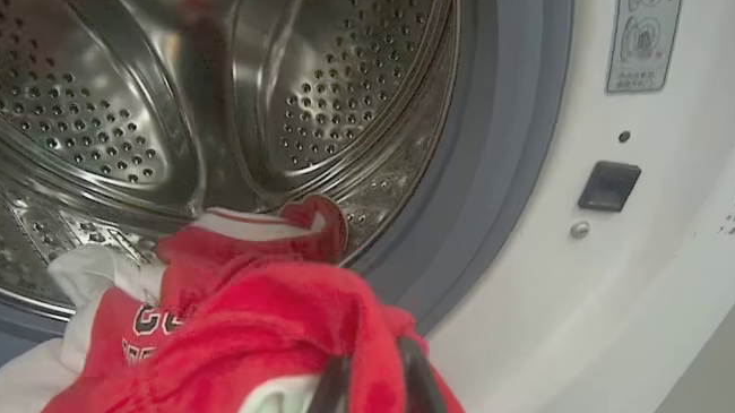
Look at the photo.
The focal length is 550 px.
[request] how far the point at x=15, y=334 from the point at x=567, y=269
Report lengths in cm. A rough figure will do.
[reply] 29 centimeters
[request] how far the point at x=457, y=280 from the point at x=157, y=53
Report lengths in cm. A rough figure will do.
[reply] 41 centimeters
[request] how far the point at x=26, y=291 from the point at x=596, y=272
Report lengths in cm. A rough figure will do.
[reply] 31 centimeters
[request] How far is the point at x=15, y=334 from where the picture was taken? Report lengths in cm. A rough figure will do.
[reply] 28 centimeters
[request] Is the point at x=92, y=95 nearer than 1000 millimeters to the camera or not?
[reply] yep
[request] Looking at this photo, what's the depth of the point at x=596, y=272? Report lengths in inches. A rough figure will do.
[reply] 11 inches
